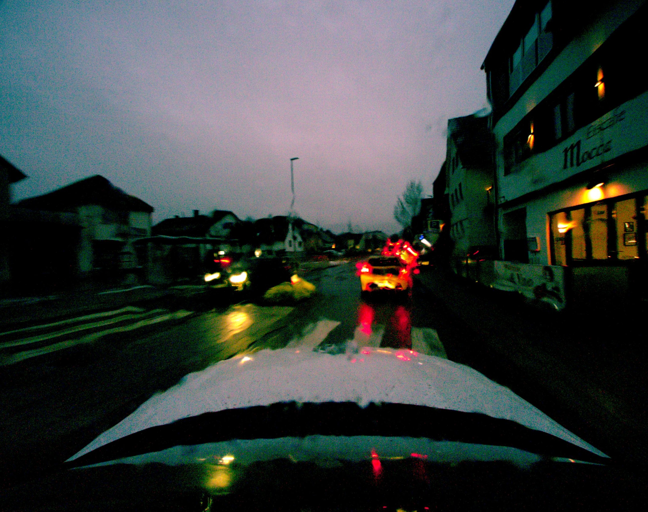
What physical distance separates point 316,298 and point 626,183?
26.6 feet

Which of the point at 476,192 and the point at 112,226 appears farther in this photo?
the point at 112,226

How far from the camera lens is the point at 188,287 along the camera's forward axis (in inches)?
409

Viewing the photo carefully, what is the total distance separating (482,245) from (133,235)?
2918 cm

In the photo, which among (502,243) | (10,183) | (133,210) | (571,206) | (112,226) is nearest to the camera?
(571,206)

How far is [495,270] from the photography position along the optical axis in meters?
7.17

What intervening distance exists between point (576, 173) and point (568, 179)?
1.20 feet

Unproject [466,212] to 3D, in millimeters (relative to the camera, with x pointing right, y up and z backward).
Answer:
(9582, 2860, -16826)

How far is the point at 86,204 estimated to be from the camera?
19.7m

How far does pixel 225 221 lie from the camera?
34781 millimetres

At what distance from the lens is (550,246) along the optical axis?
8286 mm

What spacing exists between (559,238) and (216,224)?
3428cm

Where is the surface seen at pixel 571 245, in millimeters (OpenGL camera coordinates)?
(7508, 269, -7504)

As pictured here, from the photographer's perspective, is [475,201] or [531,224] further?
[475,201]

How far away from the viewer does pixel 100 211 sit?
67.1 feet

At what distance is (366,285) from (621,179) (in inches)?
267

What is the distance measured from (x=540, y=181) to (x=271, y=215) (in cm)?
4899

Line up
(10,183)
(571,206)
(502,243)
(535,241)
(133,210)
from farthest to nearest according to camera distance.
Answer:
(133,210), (10,183), (502,243), (535,241), (571,206)

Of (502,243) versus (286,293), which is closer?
(286,293)

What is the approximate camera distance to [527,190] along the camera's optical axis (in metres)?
9.31

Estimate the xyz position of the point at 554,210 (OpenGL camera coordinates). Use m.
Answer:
(7.45, 1.42, -8.00)

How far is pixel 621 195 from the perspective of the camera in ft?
18.8

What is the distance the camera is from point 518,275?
5.96 metres
